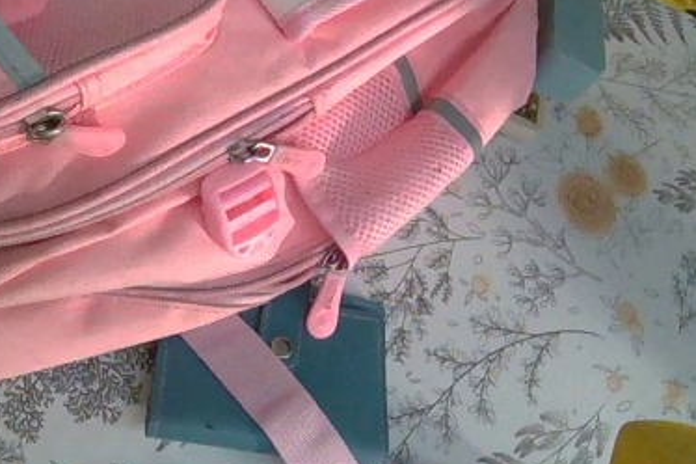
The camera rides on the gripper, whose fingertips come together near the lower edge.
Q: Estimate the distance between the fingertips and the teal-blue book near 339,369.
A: I estimate 0.235 metres.
